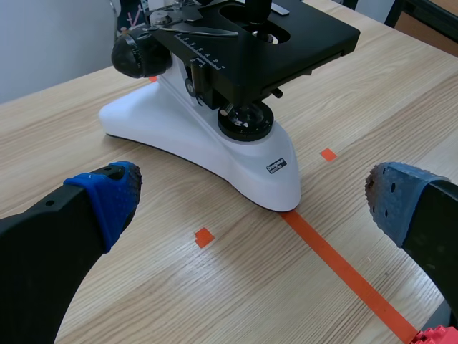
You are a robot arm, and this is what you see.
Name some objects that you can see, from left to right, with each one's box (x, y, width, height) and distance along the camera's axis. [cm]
- white and black microscope: [99, 0, 260, 211], 21.7 cm
- orange tape: [195, 228, 20, 20], 32.2 cm
- orange tape: [280, 211, 138, 133], 28.4 cm
- orange tape: [321, 148, 16, 13], 40.4 cm

